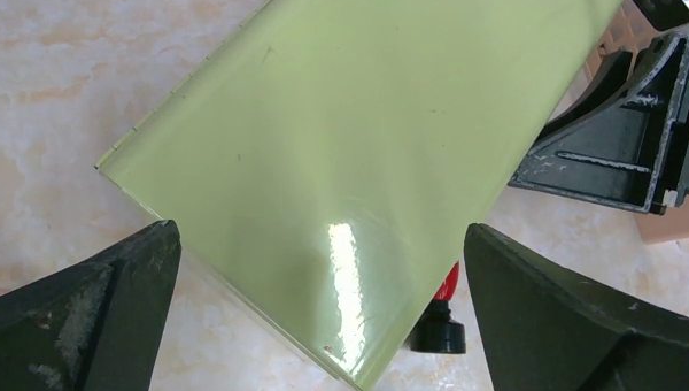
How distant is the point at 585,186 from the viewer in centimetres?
29.7

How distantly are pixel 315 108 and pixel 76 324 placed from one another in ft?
0.501

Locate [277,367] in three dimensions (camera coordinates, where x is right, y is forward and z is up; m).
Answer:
(-0.051, 0.375, -0.128)

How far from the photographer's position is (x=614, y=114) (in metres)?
0.291

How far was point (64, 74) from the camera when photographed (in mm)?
394

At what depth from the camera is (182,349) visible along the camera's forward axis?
1.195ft

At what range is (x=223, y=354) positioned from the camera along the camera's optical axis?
369 mm

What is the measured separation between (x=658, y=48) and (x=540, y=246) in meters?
0.206

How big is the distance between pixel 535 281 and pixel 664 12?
0.300 metres

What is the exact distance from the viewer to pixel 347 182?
22.1cm

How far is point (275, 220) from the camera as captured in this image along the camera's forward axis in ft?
0.684

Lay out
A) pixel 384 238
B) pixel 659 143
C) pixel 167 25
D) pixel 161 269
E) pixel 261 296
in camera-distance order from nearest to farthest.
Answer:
pixel 161 269 → pixel 261 296 → pixel 384 238 → pixel 659 143 → pixel 167 25

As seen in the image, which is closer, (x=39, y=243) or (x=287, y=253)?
(x=287, y=253)

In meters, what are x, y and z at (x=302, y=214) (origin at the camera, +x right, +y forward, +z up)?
(-0.018, 0.213, -0.008)

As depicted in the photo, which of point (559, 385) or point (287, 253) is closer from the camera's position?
point (559, 385)

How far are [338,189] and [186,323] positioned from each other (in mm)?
213

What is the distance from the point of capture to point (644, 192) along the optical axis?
0.285 m

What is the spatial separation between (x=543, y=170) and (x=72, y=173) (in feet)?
1.114

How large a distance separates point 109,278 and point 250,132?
0.392 ft

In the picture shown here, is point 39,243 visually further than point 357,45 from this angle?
Yes

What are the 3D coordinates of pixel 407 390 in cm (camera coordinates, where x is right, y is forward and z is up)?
(4.7, 39.2, -15.0)

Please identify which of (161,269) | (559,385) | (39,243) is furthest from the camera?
(39,243)

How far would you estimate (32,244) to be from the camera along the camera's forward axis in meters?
0.359
